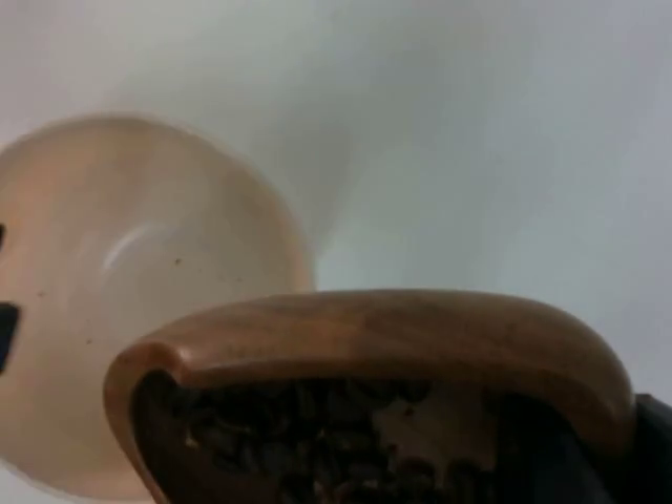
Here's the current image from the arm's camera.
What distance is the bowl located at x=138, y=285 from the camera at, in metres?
The camera is 0.343 metres from the bowl located at x=138, y=285.
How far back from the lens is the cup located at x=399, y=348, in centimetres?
The depth is 10.4 centimetres.
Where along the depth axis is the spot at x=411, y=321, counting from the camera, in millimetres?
The depth is 106 millimetres.
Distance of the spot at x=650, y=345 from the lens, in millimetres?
Estimated at 355 millimetres.
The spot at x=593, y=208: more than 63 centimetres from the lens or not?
No.
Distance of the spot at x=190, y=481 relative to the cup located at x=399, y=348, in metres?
It comes to 0.055 metres.
